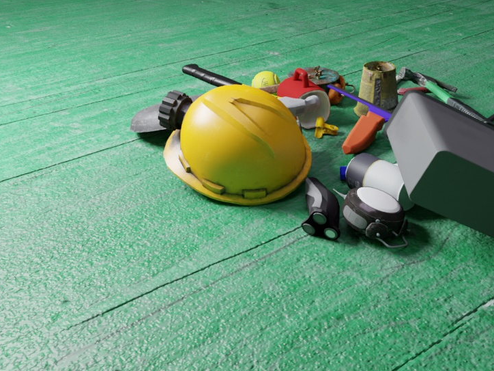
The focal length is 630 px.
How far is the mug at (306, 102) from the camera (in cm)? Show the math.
Edge pixels: (289, 76), (323, 121)
Actual span ≈ 11.6 cm
Apparent span = √((323 - 289)² + (121 - 76)²) = 56 px
Depth = focal length × actual span / apparent span = 630 × 11.6 / 56 = 130.5 cm
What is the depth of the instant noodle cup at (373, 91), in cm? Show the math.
Edge pixels: (366, 62), (366, 114)
Actual span ≈ 10.9 cm
Apparent span = 114 - 62 = 52 px
Depth = focal length × actual span / apparent span = 630 × 10.9 / 52 = 132.1 cm
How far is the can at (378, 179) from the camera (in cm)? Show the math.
Edge pixels: (339, 173), (413, 203)
Actual span ≈ 12.7 cm
Apparent span = √((413 - 339)² + (203 - 173)²) = 80 px
Depth = focal length × actual span / apparent span = 630 × 12.7 / 80 = 100.0 cm
